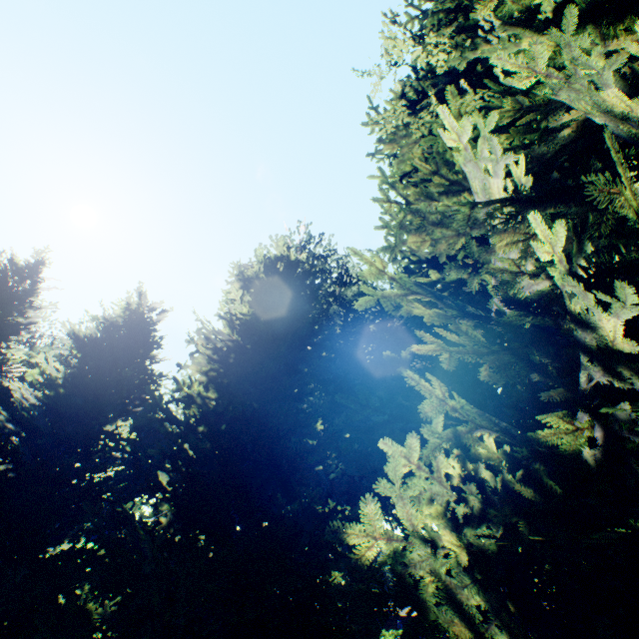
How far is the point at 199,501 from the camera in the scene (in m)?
7.62

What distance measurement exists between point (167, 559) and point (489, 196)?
25.1 feet

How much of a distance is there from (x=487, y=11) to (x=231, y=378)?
1043 centimetres

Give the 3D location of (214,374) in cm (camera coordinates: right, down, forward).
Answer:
(-297, 157, 902)

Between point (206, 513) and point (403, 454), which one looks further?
point (206, 513)

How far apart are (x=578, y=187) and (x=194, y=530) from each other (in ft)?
31.0

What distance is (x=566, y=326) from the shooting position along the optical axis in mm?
3232

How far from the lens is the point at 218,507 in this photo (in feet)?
25.0

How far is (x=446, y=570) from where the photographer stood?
4410mm

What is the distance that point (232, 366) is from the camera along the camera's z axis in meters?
8.74

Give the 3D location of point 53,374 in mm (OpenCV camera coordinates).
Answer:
(-8042, 1675, 9656)

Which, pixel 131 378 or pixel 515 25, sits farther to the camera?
pixel 131 378

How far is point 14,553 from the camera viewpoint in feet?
23.9

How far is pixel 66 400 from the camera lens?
915cm

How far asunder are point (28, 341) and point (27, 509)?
76.0ft

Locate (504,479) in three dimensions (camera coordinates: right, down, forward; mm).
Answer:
(2152, 1862, 3713)

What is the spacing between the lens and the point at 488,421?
377 centimetres

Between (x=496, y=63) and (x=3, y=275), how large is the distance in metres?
16.7

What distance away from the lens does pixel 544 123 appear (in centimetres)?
519

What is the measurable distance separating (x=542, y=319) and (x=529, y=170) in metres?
3.81

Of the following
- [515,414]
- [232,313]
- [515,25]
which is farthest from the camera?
[232,313]

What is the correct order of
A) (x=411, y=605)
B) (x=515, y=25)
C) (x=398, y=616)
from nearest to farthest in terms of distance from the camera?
1. (x=411, y=605)
2. (x=515, y=25)
3. (x=398, y=616)

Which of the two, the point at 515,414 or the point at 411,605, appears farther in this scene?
the point at 515,414
